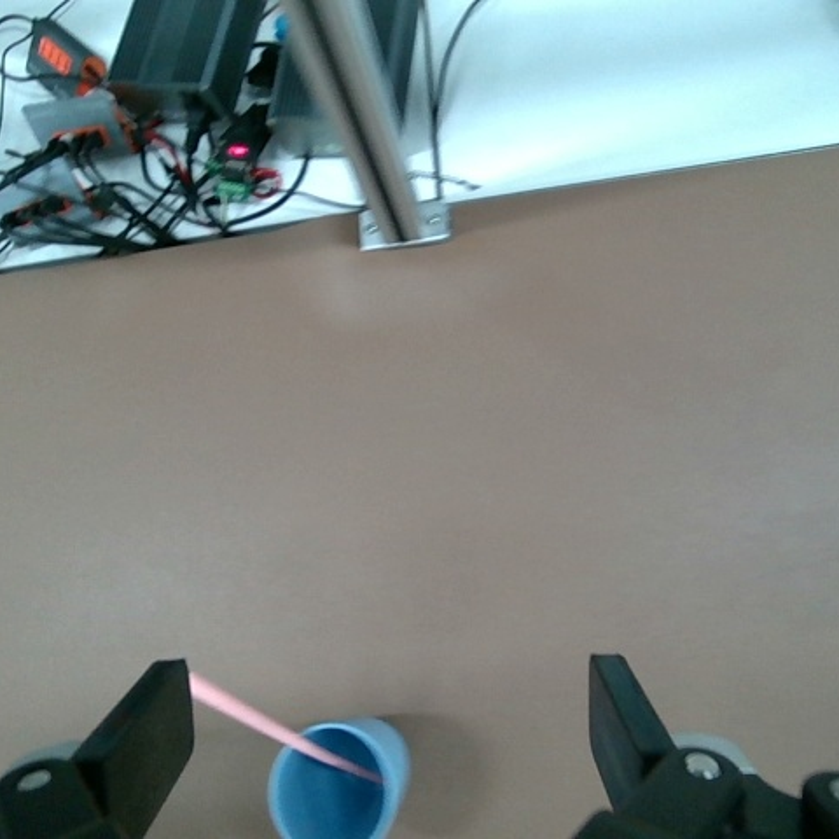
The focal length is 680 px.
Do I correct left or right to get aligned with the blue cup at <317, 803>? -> To bring the tool in line with the blue cup at <317, 803>, nudge it left.
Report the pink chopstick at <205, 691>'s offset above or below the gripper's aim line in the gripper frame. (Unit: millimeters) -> For the arm to point straight at the pink chopstick at <205, 691>, its up/down shift in the end effector's frame is 125mm down.
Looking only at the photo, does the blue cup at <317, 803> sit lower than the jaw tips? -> Yes.
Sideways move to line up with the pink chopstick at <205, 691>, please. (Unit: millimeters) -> Seen from the wrist camera, the pink chopstick at <205, 691> is offset from the fingertips by 123mm left.
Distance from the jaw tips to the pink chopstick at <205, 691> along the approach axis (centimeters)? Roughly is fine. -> The remaining forward travel before the fingers are even with the pink chopstick at <205, 691> is 22cm.
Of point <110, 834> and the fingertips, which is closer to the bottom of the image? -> Point <110, 834> is closer to the bottom edge than the fingertips.
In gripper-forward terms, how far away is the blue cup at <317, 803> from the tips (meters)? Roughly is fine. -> Measured along the approach axis, the fingertips are short of the blue cup at <317, 803> by 0.26m.
